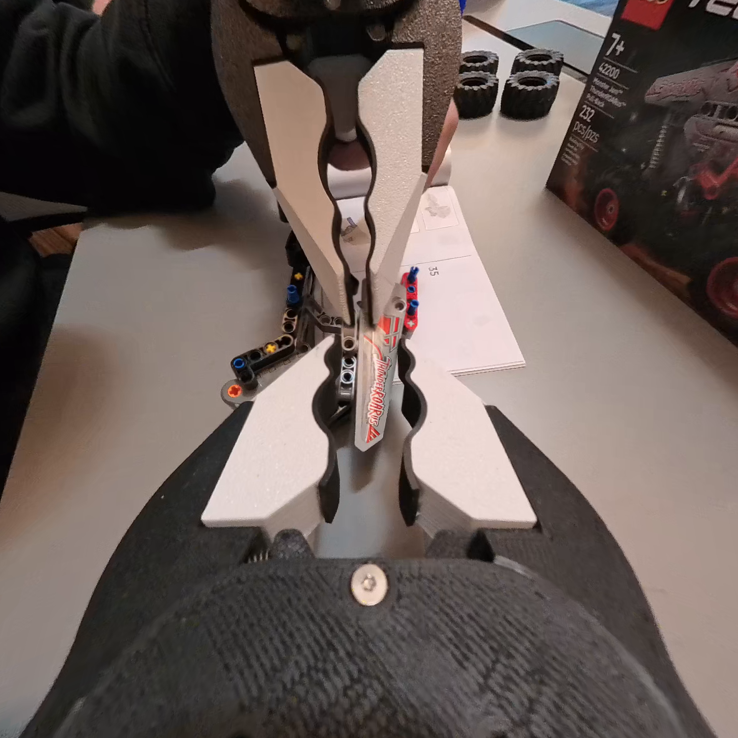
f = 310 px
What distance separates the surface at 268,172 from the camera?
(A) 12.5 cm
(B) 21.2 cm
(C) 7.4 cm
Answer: A
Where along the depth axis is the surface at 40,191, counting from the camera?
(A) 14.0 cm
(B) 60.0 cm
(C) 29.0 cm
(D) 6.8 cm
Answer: C
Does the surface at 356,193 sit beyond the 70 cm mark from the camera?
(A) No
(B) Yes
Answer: A
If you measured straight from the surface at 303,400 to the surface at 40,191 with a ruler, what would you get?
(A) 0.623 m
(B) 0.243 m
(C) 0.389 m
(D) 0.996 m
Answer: C
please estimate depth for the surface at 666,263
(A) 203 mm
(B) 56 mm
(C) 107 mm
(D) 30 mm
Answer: A
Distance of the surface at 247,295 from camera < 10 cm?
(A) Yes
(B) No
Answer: B
